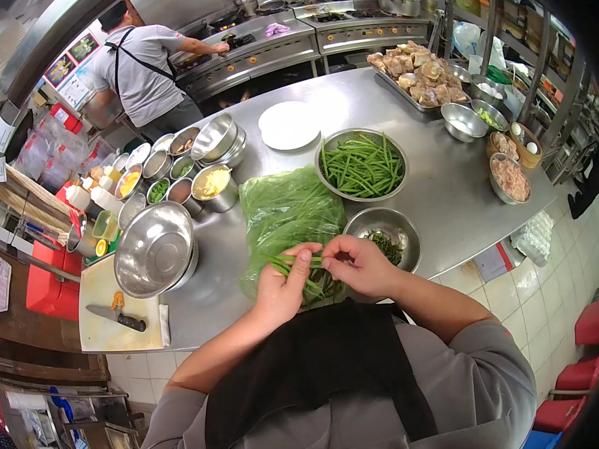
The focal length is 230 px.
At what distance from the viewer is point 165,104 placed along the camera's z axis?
1.015 m

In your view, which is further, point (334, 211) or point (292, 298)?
point (334, 211)

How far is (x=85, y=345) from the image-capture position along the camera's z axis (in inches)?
18.43

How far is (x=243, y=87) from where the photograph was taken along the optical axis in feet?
5.588

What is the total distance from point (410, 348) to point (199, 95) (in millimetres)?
1976

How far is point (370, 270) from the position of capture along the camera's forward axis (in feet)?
1.039

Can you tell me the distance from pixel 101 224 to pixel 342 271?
96.9 centimetres

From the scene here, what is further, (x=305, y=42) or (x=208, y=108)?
(x=208, y=108)

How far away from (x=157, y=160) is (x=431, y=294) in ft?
2.860

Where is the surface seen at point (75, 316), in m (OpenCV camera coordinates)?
(-0.852, 0.357, 0.528)

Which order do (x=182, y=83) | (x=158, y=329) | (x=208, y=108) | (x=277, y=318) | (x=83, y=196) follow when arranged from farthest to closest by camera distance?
1. (x=208, y=108)
2. (x=182, y=83)
3. (x=83, y=196)
4. (x=158, y=329)
5. (x=277, y=318)

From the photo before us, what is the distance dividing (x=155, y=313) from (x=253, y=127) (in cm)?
68.9

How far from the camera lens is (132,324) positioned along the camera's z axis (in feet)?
1.560

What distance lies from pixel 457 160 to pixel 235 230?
0.742 metres

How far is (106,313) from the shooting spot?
20.44 inches

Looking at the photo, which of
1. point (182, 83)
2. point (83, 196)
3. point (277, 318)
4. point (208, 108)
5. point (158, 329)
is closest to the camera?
point (277, 318)

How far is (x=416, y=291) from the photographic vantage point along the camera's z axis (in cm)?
30.5

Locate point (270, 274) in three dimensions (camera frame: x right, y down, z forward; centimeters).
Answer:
(-4.1, 7.1, 32.3)

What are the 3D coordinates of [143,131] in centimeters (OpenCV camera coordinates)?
(-94.8, -59.5, 112.8)

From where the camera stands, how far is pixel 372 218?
517 mm

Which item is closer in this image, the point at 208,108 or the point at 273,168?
the point at 273,168

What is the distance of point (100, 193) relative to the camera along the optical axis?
0.613 metres

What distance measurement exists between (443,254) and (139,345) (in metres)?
0.835
